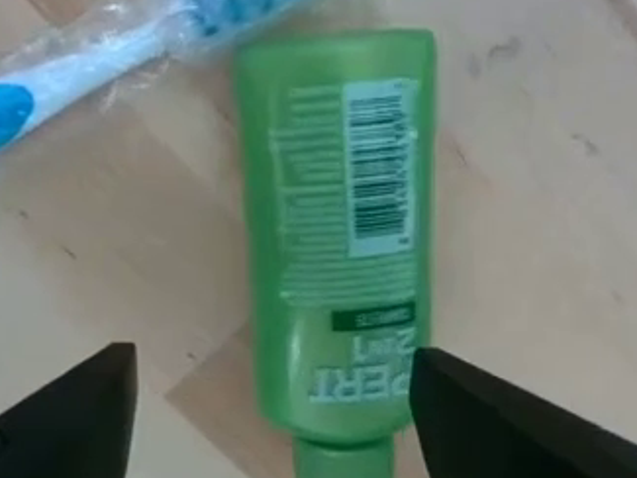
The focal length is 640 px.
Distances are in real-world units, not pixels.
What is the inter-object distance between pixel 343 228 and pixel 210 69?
0.150ft

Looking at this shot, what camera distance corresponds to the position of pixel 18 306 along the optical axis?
0.14 metres

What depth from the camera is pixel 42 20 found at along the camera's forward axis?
0.13m

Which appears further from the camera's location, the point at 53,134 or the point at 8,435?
the point at 53,134

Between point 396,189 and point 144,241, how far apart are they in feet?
0.19

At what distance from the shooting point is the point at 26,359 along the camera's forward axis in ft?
0.47

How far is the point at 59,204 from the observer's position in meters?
0.14

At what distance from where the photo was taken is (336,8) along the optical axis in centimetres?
13.5

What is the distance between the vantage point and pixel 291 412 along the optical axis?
132 millimetres

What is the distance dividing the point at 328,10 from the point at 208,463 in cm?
11.0

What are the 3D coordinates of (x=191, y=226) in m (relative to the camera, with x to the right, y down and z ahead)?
(-0.029, -0.003, 0.142)

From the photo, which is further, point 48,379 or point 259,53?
point 48,379

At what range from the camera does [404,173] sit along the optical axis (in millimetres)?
122

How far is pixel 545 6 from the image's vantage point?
5.56 inches

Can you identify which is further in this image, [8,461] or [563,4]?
[563,4]

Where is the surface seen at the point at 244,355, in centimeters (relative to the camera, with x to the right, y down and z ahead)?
(-1.8, 2.8, 15.1)

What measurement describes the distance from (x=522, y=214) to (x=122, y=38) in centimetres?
9.5

